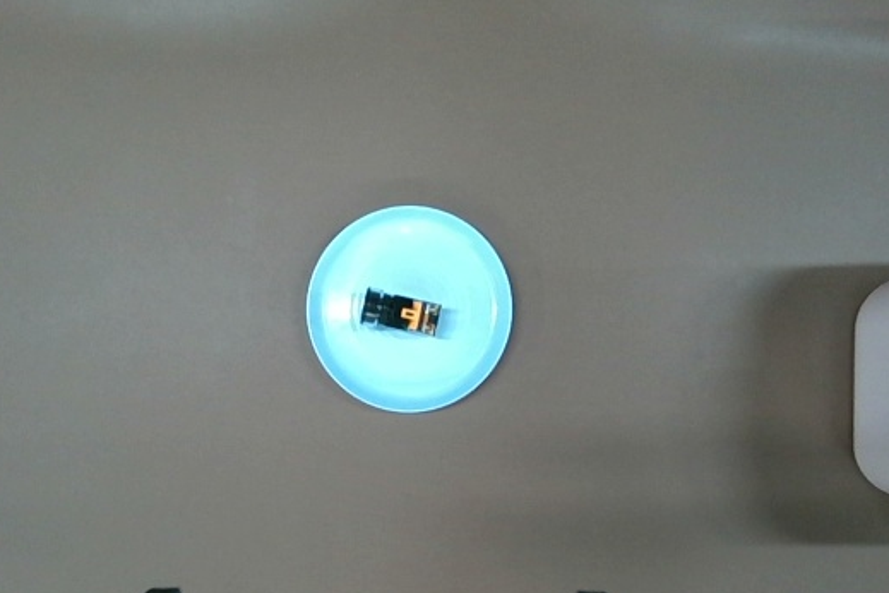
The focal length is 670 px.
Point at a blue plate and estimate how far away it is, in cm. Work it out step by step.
Position in the image: (423, 254)
Endpoints: (409, 206), (409, 412)
Size in the image = 412 - 206 = 206 px
Real size ≈ 18.6 cm
Depth = focal length × real size / size in the image = 670 × 18.6 / 206 = 60.5 cm
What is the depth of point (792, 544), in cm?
61.3
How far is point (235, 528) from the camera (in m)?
0.627
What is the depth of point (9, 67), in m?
0.621
